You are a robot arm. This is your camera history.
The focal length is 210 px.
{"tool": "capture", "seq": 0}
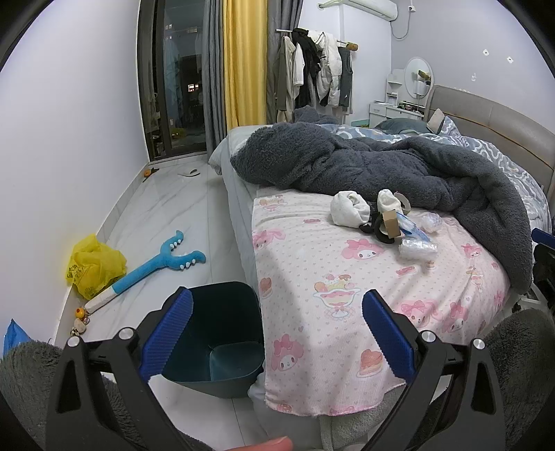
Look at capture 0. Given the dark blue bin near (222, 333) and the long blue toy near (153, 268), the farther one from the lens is the long blue toy.
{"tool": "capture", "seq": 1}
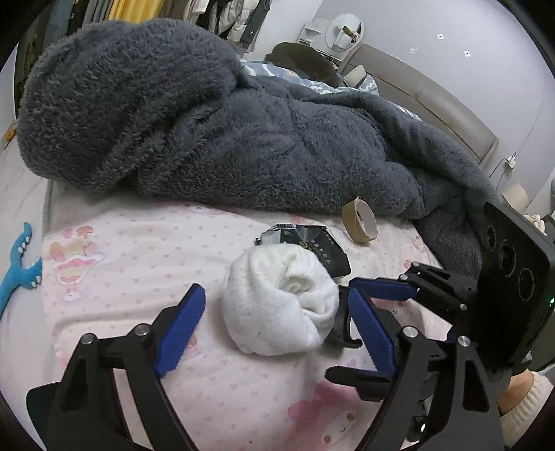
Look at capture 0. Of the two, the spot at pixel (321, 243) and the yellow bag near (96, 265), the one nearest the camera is the spot at pixel (321, 243).
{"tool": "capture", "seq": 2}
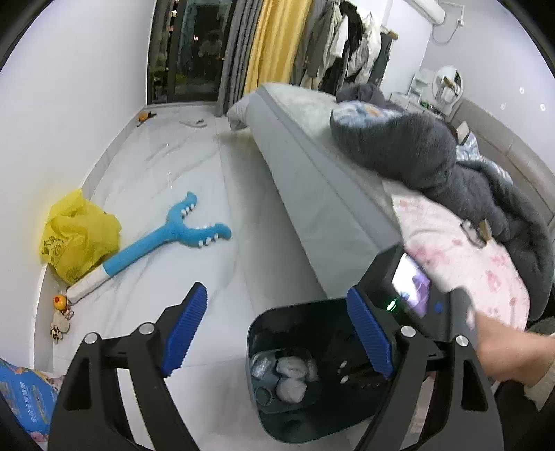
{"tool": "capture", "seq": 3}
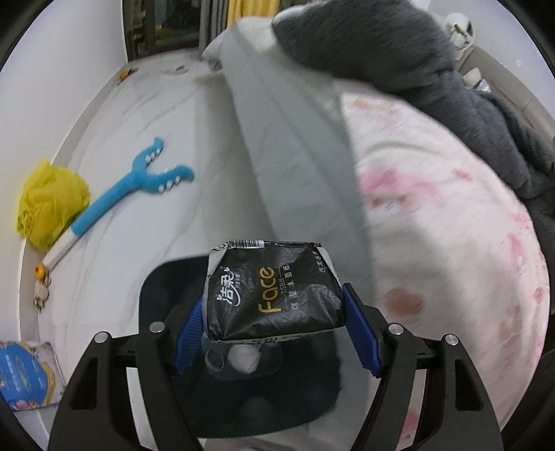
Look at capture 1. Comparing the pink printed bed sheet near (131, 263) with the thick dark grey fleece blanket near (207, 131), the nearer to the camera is the pink printed bed sheet.
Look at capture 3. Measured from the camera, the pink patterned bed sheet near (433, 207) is 0.125 m away.
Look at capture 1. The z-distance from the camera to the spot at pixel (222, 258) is 0.153 m.
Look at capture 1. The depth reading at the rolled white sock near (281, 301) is 0.096 m.
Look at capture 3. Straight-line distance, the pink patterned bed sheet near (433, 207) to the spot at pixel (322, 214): 0.111 m.
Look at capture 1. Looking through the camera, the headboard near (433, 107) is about 1.125 m away.
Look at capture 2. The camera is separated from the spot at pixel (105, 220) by 0.547 m.
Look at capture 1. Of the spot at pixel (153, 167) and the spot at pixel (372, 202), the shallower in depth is the spot at pixel (153, 167).
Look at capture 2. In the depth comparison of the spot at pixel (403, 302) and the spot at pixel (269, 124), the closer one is the spot at pixel (403, 302).
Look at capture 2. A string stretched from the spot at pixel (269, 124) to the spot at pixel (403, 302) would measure 0.797 m.
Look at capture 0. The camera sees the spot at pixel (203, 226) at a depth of 1.135 m.
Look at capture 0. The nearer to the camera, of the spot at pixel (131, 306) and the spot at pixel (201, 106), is the spot at pixel (131, 306).
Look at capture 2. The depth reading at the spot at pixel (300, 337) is 0.486 m.
